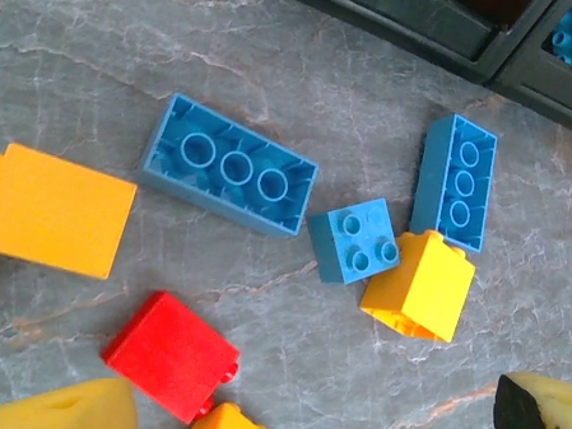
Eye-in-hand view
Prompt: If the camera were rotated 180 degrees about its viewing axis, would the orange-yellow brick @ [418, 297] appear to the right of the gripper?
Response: No

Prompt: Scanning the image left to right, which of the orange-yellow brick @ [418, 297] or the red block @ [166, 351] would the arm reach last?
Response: The orange-yellow brick

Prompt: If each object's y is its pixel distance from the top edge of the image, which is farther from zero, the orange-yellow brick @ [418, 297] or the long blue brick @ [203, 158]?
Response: The orange-yellow brick

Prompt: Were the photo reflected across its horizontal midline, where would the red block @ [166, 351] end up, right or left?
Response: Left

